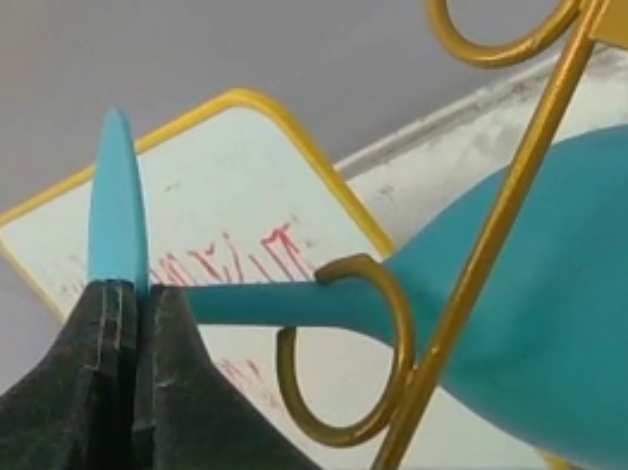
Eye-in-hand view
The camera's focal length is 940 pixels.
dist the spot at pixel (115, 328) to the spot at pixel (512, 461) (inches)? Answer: Estimated: 15.7 in.
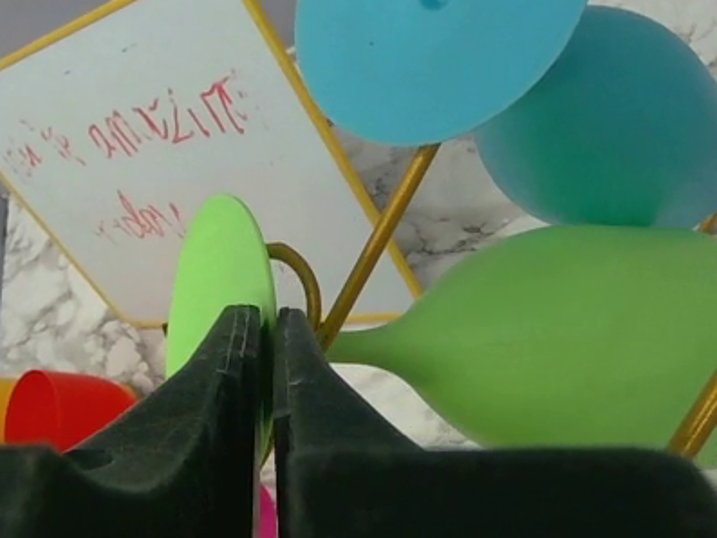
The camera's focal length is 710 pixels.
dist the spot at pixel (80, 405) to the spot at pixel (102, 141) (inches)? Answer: Estimated: 7.9 in.
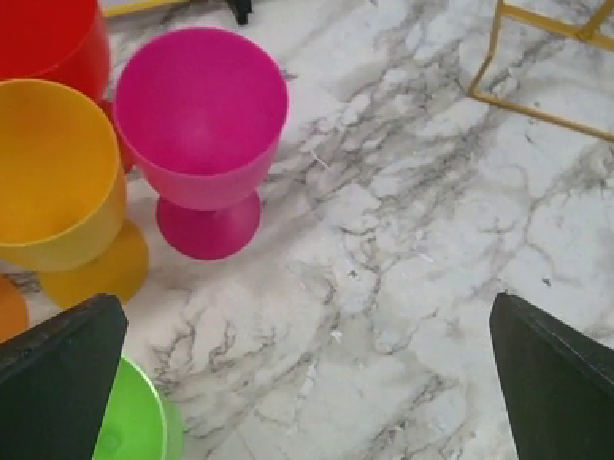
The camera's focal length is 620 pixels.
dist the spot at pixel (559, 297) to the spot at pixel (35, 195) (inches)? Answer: Estimated: 14.8 in.
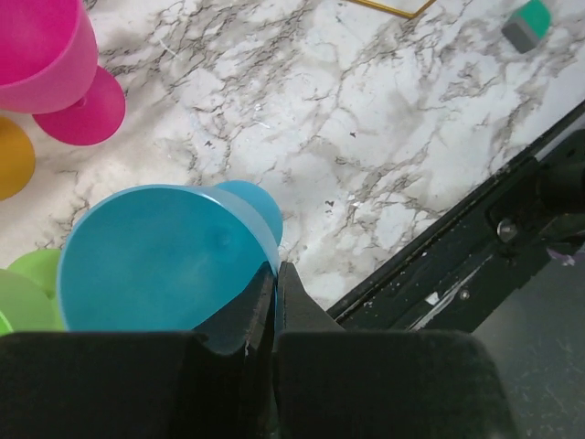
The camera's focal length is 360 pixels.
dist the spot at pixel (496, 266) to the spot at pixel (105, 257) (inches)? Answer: Estimated: 17.7 in.
